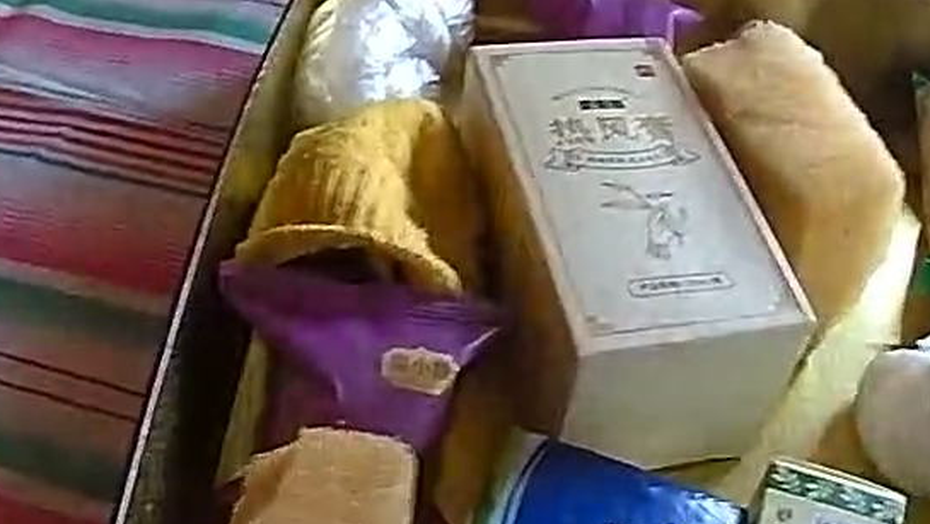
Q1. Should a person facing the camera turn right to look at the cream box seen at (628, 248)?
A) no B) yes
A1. A

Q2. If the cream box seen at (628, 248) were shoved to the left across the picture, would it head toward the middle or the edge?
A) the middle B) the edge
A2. A

